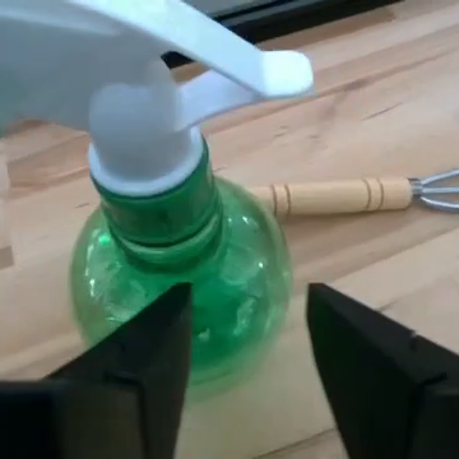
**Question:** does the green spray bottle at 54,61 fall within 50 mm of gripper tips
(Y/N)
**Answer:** N

